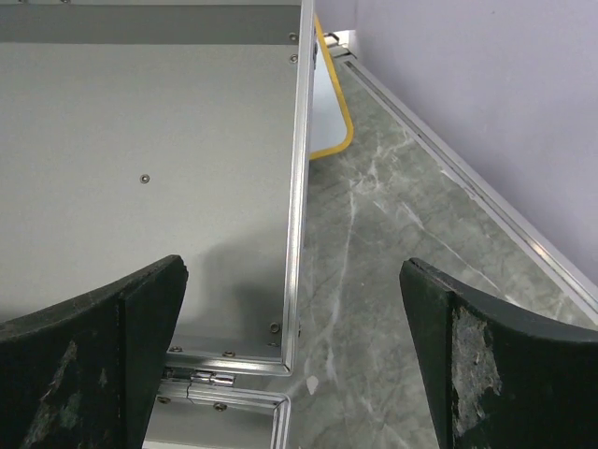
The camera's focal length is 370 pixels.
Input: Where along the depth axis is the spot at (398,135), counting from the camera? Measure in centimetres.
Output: The spot at (398,135) sits about 37.8 centimetres away.
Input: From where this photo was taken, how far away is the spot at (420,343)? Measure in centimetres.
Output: Approximately 12.8 centimetres.
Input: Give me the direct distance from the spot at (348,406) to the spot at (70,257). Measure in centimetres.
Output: Estimated: 17.8 centimetres.
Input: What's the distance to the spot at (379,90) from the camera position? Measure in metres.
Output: Approximately 0.449 metres.
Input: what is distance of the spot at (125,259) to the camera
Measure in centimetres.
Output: The spot at (125,259) sits about 15.8 centimetres away.
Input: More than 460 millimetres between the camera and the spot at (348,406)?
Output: nope
